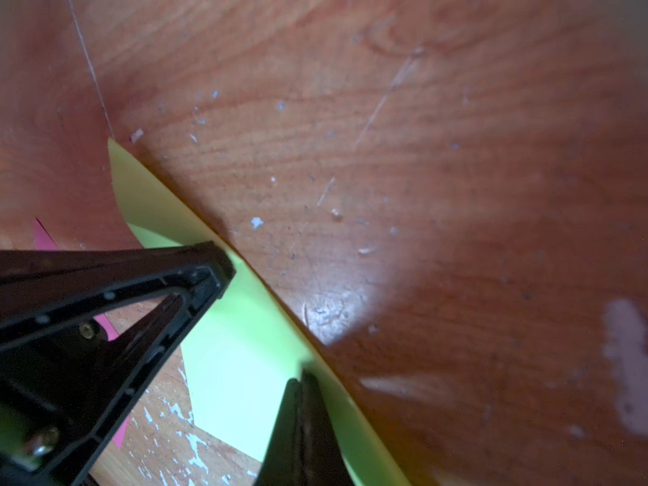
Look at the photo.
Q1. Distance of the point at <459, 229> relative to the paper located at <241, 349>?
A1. Roughly 9.0 cm.

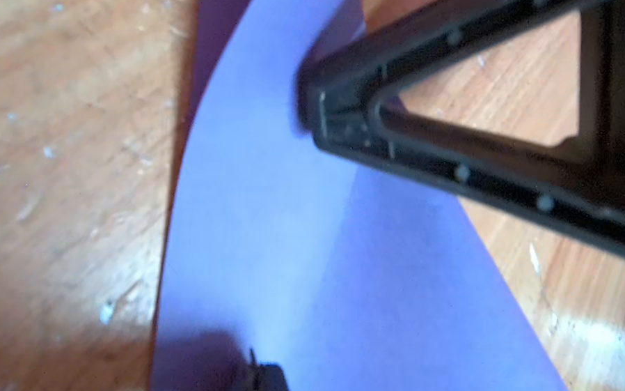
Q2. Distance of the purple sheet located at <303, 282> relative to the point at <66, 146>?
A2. Roughly 6.0 cm.

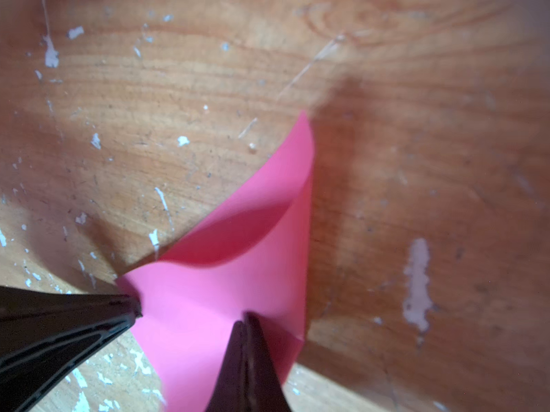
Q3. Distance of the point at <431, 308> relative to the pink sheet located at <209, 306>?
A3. Roughly 7.9 cm.

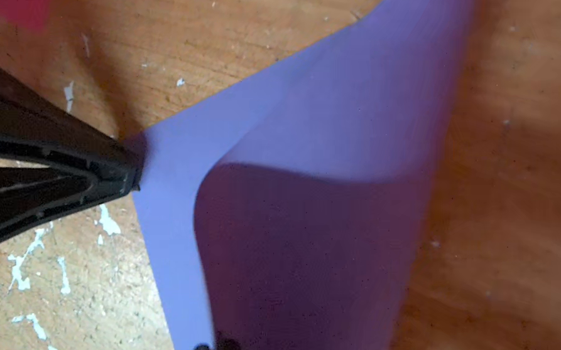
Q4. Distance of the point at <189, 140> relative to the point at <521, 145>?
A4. Roughly 9.6 cm.

